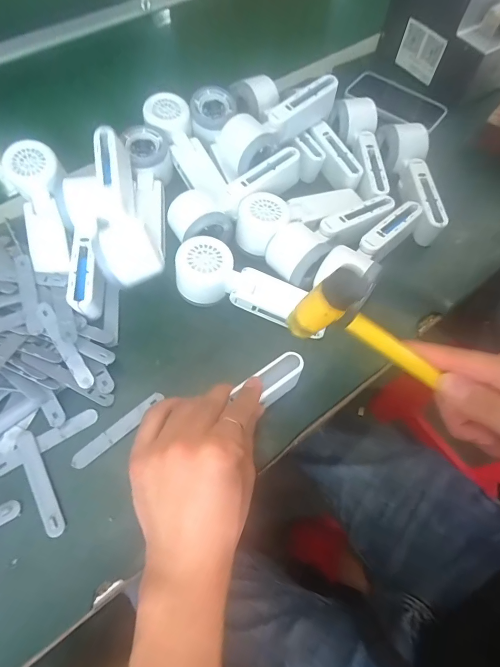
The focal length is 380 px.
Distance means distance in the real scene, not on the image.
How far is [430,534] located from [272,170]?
1.524ft

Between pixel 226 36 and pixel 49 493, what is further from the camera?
pixel 226 36

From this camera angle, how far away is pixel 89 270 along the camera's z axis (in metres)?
0.38

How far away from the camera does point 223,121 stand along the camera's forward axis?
478mm

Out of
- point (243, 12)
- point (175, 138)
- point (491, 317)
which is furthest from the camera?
point (243, 12)

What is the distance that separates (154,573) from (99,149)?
391 millimetres

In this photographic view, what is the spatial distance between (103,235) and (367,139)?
341mm

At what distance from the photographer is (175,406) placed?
0.30m

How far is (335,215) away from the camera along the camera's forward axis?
0.42 m

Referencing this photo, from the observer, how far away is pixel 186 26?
2.654 ft

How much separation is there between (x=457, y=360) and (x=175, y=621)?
0.24m

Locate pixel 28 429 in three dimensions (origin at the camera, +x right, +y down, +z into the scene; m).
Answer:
(-0.200, 0.087, 0.340)

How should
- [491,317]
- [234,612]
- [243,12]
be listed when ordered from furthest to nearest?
[243,12] → [491,317] → [234,612]

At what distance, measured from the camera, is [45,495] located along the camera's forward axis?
31.8 cm

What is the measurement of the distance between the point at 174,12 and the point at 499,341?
0.89 meters

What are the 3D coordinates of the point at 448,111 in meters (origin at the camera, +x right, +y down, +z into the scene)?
(0.297, -0.333, 0.565)

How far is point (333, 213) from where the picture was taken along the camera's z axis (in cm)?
43.3

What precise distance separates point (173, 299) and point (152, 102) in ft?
0.85

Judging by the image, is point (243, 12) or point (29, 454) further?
point (243, 12)

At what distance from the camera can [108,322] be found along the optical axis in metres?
0.39

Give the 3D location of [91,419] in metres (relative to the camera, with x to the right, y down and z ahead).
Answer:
(-0.147, 0.080, 0.349)

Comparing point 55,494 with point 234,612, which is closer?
point 55,494

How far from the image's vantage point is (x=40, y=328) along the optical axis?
362 millimetres
